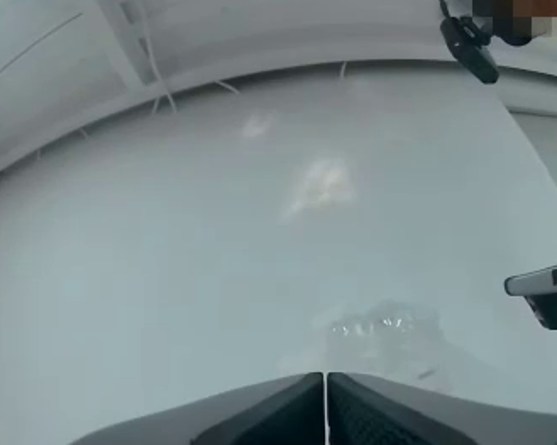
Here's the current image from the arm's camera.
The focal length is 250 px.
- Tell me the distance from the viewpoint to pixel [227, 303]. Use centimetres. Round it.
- 88 centimetres
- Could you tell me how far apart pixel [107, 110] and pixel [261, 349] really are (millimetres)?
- 1599 millimetres
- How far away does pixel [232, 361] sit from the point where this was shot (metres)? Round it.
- 0.78 metres
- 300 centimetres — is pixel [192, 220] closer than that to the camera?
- yes
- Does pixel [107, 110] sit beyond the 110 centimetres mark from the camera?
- yes
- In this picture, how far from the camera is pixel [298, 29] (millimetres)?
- 1262 millimetres
